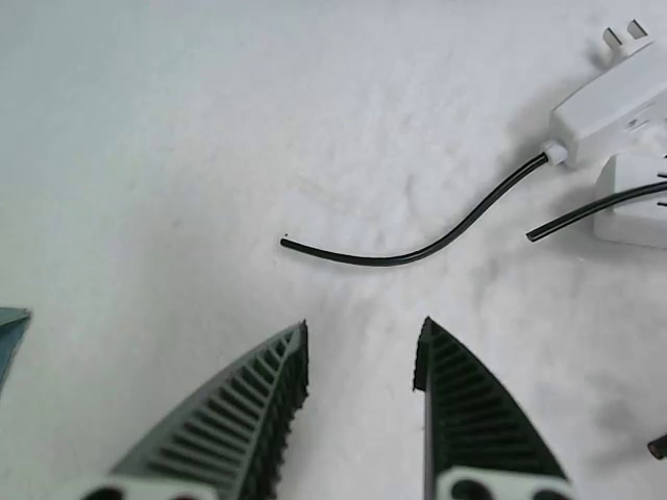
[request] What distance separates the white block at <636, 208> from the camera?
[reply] That's 156 millimeters.
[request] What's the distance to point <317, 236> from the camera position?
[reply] Maybe 189 millimeters.
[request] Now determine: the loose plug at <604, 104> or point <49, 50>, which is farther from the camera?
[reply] Point <49, 50> is the more distant one.
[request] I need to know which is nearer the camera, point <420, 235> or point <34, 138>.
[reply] Point <420, 235> is closer to the camera.
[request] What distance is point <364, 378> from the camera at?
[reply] Around 164 millimeters.
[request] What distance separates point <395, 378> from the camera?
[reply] Close to 163 millimeters.
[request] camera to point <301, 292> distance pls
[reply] The camera is 180 millimeters from point <301, 292>.
